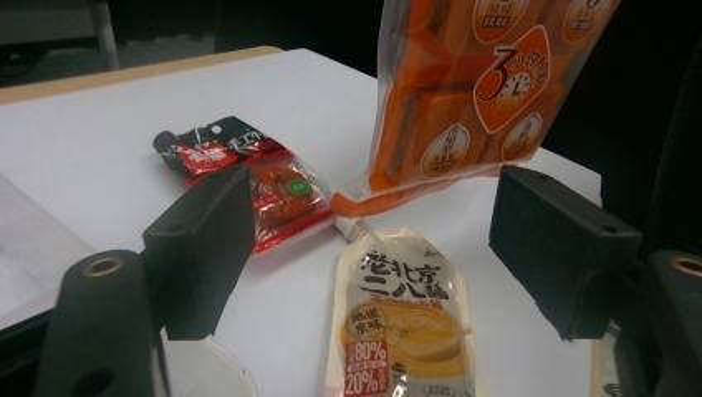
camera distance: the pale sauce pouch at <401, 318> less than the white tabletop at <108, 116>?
yes
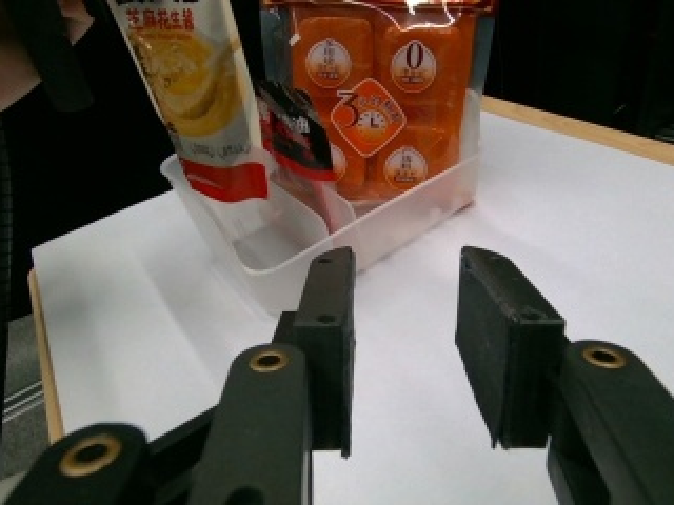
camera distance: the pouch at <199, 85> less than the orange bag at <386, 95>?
yes
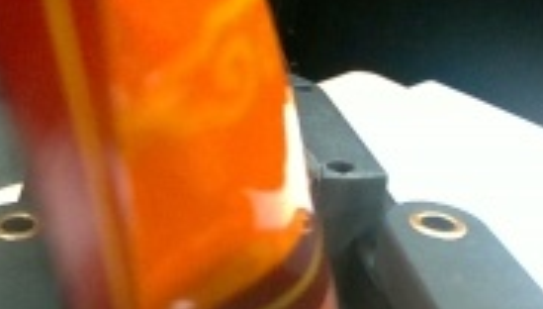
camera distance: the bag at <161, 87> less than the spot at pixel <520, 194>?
yes
